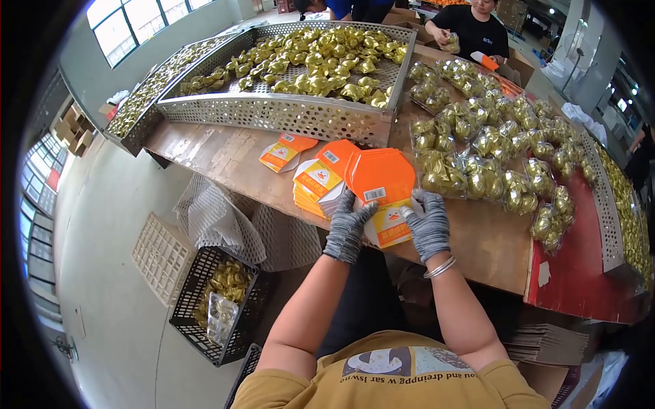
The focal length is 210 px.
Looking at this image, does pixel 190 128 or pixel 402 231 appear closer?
pixel 402 231

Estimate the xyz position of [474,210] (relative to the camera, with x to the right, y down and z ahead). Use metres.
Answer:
(0.320, 0.007, 0.443)

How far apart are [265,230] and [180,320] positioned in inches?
23.34

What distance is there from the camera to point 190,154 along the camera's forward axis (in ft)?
1.906

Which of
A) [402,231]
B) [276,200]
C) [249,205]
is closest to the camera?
[402,231]

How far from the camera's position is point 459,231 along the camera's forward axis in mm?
427

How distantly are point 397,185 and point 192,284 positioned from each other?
0.874m

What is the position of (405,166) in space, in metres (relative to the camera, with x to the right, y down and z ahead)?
(0.117, -0.079, 0.387)

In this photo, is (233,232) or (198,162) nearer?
(198,162)

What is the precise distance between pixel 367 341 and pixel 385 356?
155 millimetres

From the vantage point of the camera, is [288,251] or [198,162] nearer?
[198,162]

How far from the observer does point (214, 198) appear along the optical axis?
94.9 centimetres

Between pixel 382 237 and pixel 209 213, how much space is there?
0.844 meters

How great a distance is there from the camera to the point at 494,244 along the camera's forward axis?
0.406 metres

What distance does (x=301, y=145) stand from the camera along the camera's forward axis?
1.778 feet

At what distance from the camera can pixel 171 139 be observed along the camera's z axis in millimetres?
643

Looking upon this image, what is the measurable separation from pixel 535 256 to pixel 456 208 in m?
0.279

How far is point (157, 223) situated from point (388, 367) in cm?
111.9

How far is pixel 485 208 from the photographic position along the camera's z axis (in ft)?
1.455

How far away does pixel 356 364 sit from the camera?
236 millimetres

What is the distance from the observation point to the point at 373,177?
383 mm

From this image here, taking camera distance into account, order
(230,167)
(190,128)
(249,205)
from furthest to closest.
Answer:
(249,205), (190,128), (230,167)

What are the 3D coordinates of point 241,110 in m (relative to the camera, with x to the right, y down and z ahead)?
(-0.307, -0.292, 0.530)
